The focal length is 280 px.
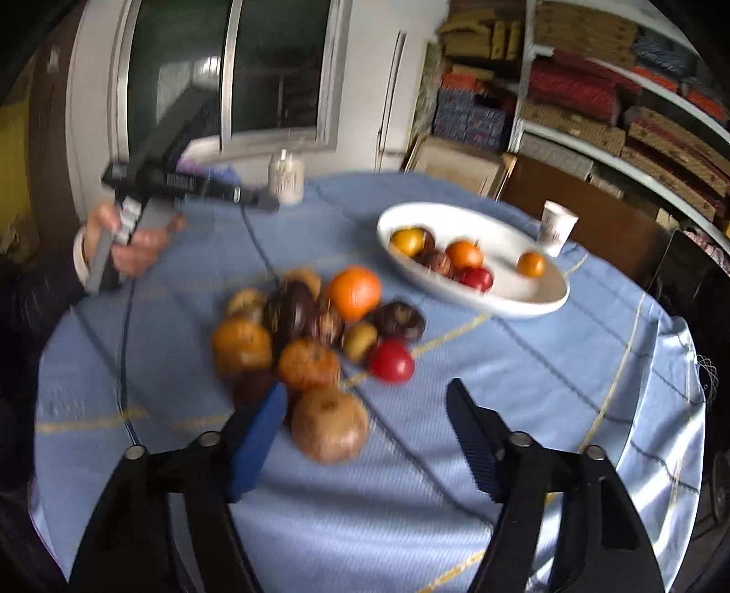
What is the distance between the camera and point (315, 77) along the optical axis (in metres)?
1.104

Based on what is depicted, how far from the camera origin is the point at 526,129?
1.024m

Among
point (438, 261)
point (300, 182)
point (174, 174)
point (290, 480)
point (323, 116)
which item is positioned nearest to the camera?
point (290, 480)

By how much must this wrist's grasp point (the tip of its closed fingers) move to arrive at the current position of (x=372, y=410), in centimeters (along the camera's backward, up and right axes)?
(-5.5, -3.2, 0.3)

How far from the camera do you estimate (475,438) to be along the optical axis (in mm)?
80

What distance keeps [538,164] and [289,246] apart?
1326 millimetres

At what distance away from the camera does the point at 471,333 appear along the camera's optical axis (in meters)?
0.254

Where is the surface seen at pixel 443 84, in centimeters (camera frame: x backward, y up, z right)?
(-131.8, 145.5, 48.9)

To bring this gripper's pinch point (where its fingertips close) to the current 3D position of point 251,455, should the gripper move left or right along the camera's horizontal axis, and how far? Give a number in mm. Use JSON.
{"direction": "left", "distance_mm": 37}

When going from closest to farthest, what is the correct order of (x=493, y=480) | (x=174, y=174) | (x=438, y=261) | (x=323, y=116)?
(x=493, y=480), (x=174, y=174), (x=438, y=261), (x=323, y=116)

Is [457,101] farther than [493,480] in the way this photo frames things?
Yes

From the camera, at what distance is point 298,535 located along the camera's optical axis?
0.110m

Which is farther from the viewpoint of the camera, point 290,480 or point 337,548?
point 290,480

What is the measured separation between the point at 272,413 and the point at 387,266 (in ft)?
0.842

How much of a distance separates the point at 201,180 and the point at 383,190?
0.471 meters

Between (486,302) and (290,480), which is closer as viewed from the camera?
(290,480)

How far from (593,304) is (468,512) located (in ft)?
1.232

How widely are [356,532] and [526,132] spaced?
5.298 ft

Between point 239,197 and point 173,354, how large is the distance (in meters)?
0.135

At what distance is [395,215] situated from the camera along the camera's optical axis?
0.376 meters

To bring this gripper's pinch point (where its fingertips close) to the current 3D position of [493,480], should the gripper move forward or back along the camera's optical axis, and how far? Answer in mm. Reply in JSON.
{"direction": "back", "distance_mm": 65}

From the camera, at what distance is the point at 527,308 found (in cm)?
23.1

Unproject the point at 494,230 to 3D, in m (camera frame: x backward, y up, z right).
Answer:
(-0.409, 0.131, 0.207)

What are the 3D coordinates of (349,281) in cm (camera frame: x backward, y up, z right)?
(-22.6, 2.4, -1.4)

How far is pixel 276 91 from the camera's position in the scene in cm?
107.1

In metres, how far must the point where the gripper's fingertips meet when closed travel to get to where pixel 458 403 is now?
0.046

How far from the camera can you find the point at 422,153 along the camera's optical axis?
148.7cm
